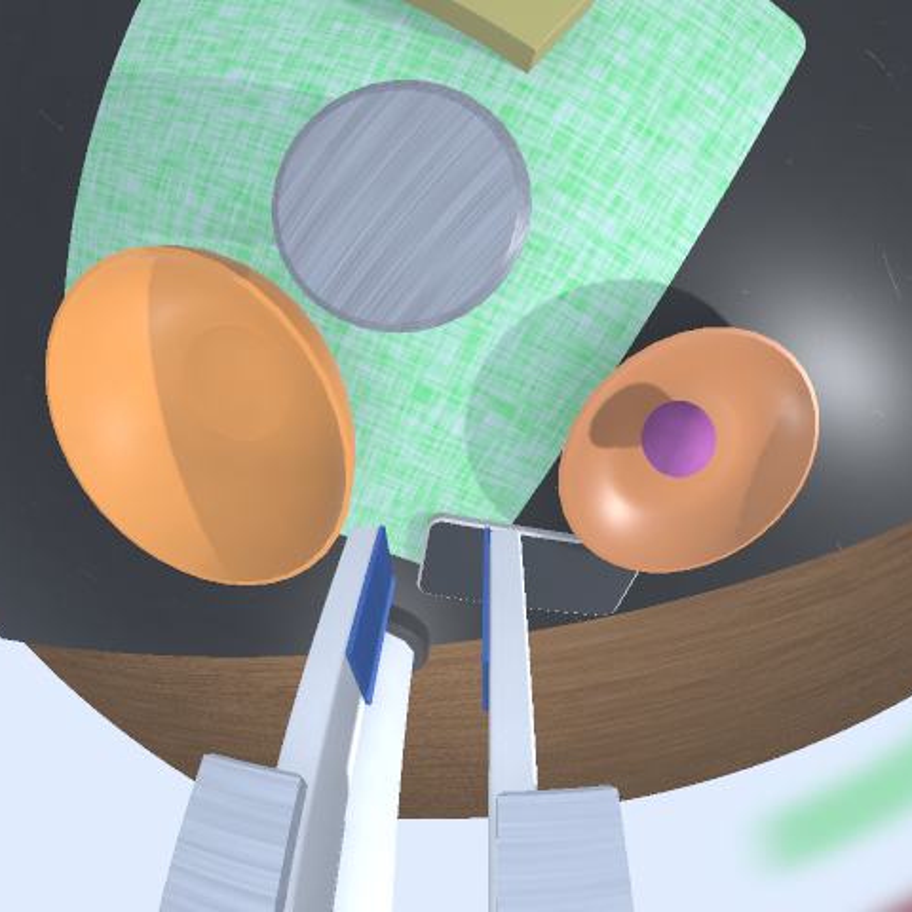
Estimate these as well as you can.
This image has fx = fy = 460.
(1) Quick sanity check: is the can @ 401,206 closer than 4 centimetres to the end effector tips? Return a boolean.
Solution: false
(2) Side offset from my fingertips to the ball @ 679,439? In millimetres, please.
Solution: right 110 millimetres
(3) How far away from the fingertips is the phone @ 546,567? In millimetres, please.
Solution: around 216 millimetres
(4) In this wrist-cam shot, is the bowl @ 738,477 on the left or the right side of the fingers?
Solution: right
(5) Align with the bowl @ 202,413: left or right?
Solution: left
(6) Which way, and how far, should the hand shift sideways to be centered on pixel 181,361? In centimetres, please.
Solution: left 17.6 centimetres
